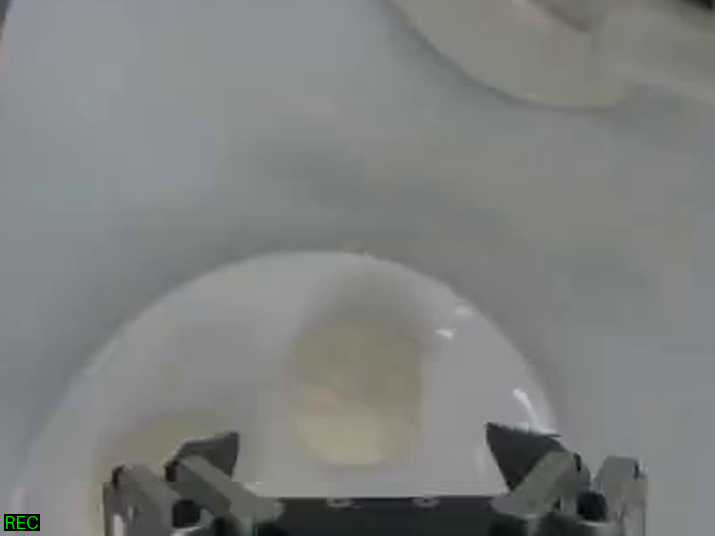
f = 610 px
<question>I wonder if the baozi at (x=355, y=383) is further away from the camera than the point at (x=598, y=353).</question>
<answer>No</answer>
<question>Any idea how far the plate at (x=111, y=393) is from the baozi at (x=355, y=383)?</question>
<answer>~13.1 centimetres</answer>
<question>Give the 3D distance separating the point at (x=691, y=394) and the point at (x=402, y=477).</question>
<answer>~23.2 centimetres</answer>
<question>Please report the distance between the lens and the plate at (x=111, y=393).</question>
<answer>~29.3 centimetres</answer>
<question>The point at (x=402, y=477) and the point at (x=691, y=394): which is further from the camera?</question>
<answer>The point at (x=691, y=394)</answer>
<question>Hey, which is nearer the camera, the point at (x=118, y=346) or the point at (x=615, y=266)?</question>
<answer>The point at (x=118, y=346)</answer>
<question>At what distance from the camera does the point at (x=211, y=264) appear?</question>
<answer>~33.3 centimetres</answer>
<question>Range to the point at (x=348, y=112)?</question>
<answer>~37.0 centimetres</answer>
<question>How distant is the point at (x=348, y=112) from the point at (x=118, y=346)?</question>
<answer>~18.8 centimetres</answer>
